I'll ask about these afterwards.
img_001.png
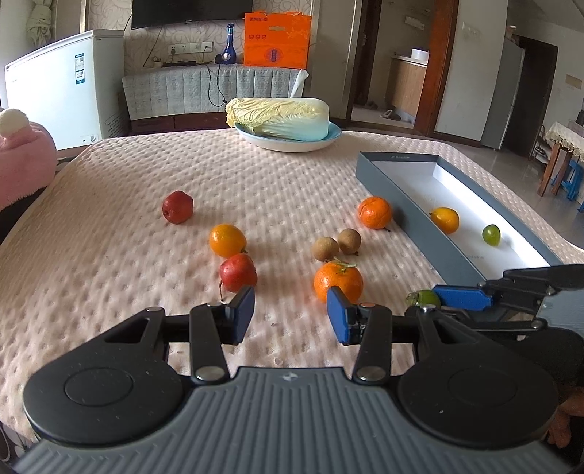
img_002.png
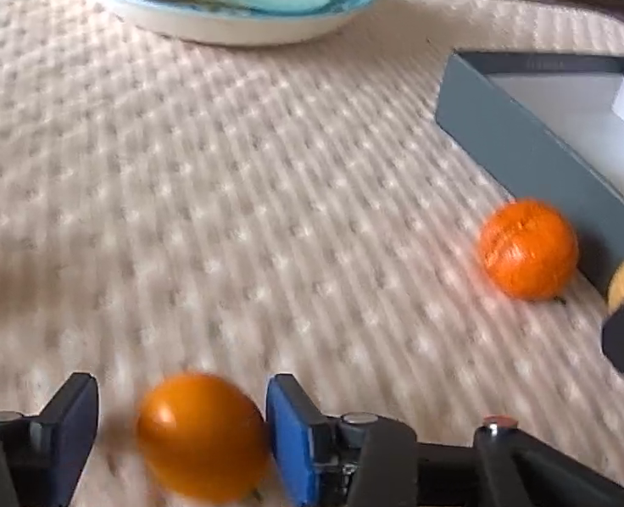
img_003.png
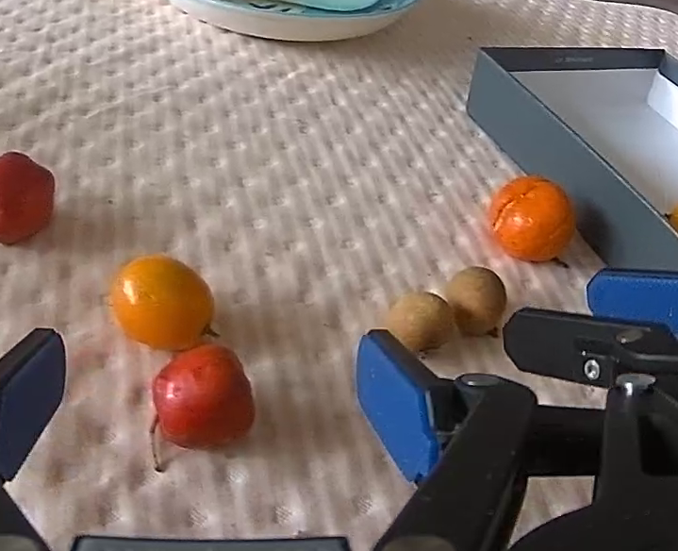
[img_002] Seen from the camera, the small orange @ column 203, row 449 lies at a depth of 14 cm.
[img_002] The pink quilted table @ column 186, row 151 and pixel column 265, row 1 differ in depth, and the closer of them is the pink quilted table @ column 186, row 151.
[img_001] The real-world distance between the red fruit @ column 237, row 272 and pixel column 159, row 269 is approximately 8 cm.
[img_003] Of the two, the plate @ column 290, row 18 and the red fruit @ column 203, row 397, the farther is the plate.
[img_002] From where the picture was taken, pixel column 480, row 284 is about 24 cm away.
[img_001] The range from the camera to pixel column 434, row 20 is 186 cm.
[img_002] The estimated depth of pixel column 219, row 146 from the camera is 28 cm.
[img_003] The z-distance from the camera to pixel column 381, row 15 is 44 cm.
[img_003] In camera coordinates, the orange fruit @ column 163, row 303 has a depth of 23 cm.
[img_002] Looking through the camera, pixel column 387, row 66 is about 39 cm away.
